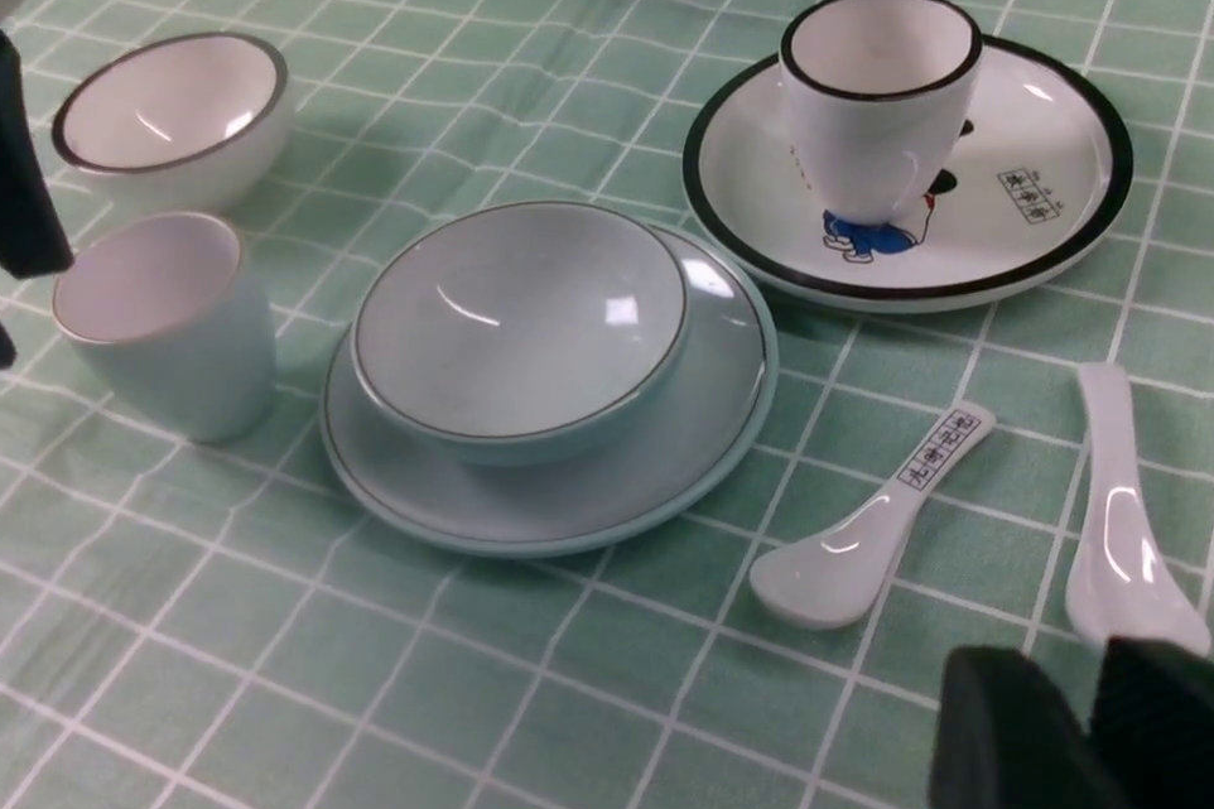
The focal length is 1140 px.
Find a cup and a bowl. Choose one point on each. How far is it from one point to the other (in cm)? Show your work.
Cup: pixel (878, 46), depth: about 47.2 cm
Bowl: pixel (520, 323), depth: about 44.1 cm
Offset in the image plane: about 18.6 cm
Depth offset = 47.2 - 44.1 = 3.1 cm
Straight-line distance = sqrt(offset in the image plane^2 + depth offset^2) = sqrt(18.6^2 + 3.1^2) = 18.9 cm
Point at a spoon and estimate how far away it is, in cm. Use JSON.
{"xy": [817, 578], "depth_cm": 38.1}
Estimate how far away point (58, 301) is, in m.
0.422
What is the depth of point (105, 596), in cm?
42.8
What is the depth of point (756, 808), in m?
0.349
